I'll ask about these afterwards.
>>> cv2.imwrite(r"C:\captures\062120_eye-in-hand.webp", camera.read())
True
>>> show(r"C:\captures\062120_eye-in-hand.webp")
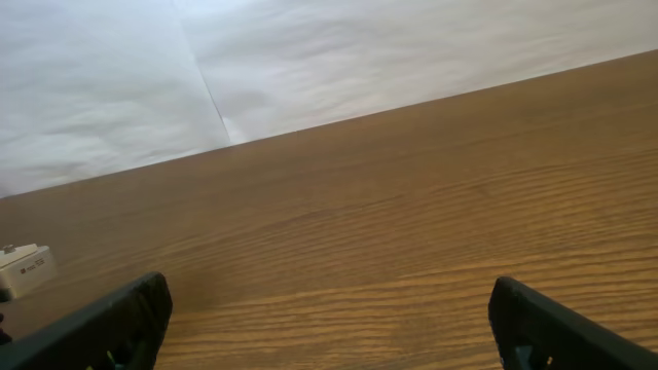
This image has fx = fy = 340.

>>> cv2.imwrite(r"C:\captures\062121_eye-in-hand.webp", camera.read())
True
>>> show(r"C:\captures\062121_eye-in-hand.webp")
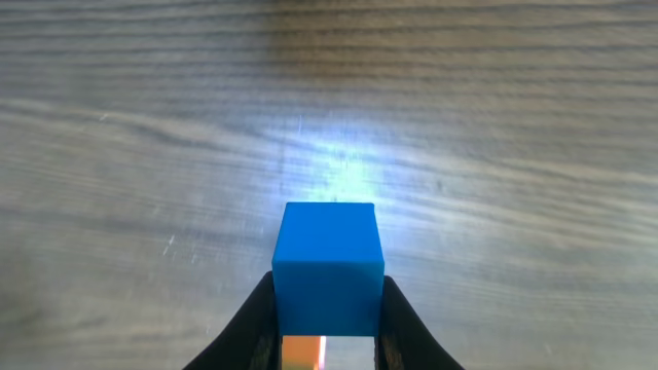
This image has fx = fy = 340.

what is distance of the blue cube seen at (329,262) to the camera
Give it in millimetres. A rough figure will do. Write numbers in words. seventy-six millimetres
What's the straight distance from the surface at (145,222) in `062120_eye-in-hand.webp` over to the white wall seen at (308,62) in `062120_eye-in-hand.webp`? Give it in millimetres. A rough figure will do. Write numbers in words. three hundred sixty-seven millimetres
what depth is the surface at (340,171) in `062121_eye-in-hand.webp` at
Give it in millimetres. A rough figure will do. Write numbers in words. two hundred eight millimetres
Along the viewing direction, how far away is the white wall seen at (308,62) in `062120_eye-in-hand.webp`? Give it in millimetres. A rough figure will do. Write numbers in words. five hundred seventy-six millimetres
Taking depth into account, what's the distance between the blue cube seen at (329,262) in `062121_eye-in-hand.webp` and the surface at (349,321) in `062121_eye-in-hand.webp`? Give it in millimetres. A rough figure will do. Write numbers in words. fourteen millimetres
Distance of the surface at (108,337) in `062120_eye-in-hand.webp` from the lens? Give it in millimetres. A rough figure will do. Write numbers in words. seventy-three millimetres
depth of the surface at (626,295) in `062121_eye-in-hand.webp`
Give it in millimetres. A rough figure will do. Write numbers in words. two hundred thirty-three millimetres
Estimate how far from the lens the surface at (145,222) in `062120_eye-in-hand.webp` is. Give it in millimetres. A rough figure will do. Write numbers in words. five hundred four millimetres
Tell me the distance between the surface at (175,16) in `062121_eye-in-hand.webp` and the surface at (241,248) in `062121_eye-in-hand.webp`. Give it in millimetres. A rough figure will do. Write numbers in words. one hundred forty-five millimetres
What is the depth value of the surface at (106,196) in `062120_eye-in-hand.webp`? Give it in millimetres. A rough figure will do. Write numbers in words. six hundred thirteen millimetres
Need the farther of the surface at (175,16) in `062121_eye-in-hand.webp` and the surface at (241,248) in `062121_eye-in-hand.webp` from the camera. the surface at (241,248) in `062121_eye-in-hand.webp`
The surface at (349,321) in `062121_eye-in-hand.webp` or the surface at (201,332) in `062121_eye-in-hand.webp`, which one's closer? the surface at (349,321) in `062121_eye-in-hand.webp`
